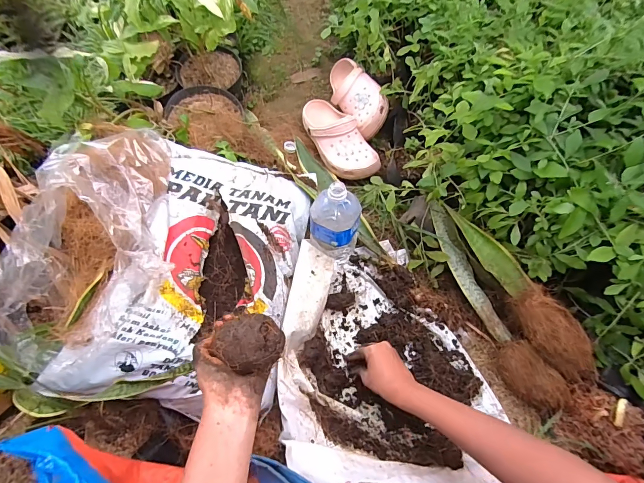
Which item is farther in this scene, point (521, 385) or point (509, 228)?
point (509, 228)

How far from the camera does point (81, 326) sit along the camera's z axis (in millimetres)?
520

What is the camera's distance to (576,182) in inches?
22.57

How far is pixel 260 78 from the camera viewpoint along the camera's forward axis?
3.451ft

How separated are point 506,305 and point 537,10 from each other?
69.8 centimetres

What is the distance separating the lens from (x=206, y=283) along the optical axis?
66.5cm

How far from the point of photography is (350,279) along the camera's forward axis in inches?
28.65

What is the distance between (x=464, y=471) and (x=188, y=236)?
23.32 inches

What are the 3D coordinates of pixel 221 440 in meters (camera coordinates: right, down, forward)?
(-0.095, 0.187, 0.336)

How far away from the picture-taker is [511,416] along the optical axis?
59.8 cm

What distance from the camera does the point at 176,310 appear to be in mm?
569

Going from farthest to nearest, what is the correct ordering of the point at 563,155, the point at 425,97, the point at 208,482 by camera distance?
1. the point at 425,97
2. the point at 563,155
3. the point at 208,482

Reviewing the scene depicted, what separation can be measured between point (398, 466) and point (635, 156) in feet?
1.805

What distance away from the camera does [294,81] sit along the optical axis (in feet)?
3.406

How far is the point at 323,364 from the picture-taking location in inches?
24.82

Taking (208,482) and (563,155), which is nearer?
(208,482)

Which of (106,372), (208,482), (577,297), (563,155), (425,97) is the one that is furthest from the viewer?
(425,97)

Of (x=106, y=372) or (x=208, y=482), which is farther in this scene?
(x=106, y=372)

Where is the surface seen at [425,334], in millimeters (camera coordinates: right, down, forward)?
(193, 173, 668)

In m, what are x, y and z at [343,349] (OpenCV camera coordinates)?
(0.040, 0.202, 0.666)

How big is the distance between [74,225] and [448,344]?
2.215 ft

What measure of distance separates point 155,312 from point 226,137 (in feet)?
1.493

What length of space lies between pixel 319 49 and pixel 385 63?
0.297 m
